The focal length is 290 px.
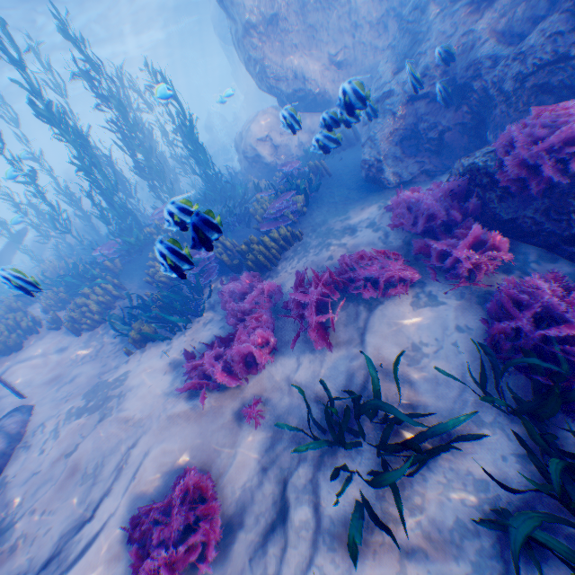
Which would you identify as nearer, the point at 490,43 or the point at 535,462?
the point at 535,462

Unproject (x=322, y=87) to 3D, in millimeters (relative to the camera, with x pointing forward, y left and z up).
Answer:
(10891, -1344, 7572)

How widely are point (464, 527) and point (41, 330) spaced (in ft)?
36.8

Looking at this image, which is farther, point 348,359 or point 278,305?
point 278,305

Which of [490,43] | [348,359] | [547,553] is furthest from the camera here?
[490,43]

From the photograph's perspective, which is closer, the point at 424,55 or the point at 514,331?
the point at 514,331

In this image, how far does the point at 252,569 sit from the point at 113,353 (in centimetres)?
627

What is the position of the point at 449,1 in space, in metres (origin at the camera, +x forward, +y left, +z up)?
(7.31, -4.12, 7.28)

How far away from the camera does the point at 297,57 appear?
35.6ft

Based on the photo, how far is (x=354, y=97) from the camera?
5.19 metres

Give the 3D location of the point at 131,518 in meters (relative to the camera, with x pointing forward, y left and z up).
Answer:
(3.51, 1.90, -2.83)

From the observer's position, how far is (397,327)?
4.38 m

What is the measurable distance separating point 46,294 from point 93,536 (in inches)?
355

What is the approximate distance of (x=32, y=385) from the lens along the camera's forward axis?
704cm

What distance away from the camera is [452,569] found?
2.45m

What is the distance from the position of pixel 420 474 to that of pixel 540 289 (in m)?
2.51

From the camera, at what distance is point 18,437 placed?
5699 millimetres

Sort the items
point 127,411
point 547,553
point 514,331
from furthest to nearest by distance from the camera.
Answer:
point 127,411 → point 514,331 → point 547,553

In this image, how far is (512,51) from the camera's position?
17.4 feet

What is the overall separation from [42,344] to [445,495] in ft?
33.7

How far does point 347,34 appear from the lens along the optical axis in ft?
35.6

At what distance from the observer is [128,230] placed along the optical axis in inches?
427

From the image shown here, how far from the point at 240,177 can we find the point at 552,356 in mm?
14814
